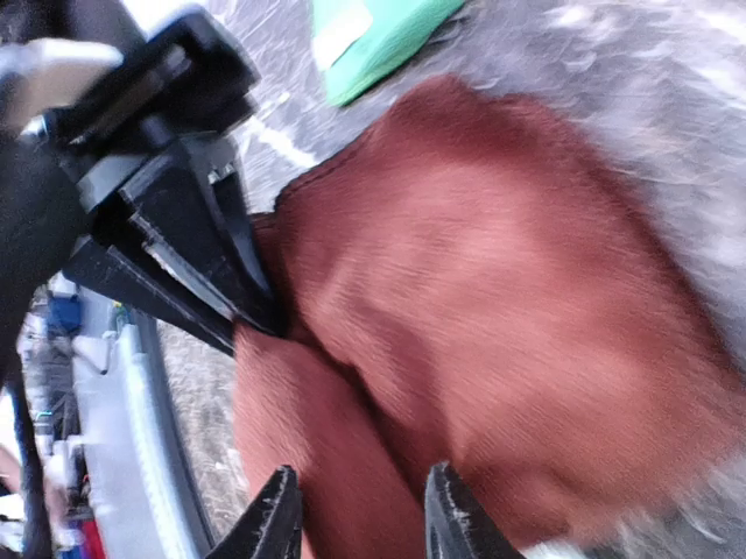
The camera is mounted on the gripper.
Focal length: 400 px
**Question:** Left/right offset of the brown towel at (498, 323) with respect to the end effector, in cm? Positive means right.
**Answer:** 3.7

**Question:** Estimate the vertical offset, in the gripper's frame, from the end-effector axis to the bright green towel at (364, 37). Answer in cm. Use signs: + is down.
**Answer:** -12.1

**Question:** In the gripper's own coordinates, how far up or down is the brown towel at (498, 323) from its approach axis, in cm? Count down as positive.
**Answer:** -3.1

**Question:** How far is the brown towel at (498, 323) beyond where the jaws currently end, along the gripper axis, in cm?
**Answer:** 2.8

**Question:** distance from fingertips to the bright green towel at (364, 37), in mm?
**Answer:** 190

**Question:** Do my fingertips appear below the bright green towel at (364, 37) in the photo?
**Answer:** yes

